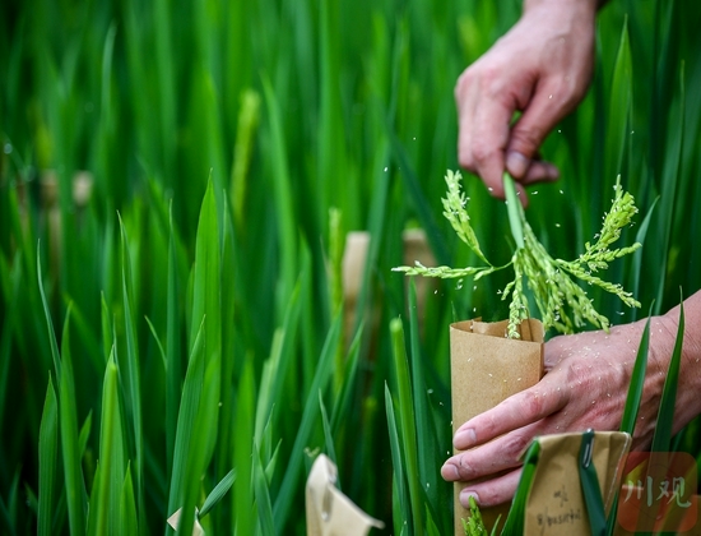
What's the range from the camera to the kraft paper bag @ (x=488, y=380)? 80.6 cm
